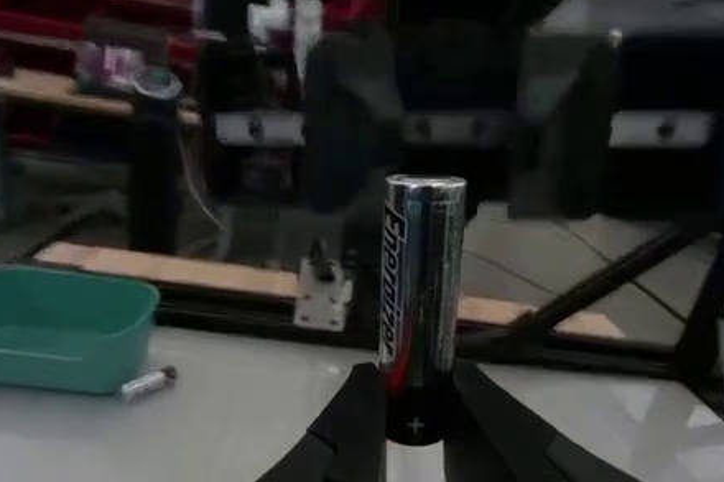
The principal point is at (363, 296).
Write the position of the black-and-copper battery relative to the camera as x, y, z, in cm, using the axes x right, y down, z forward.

(1.0, -1.1, 9.0)

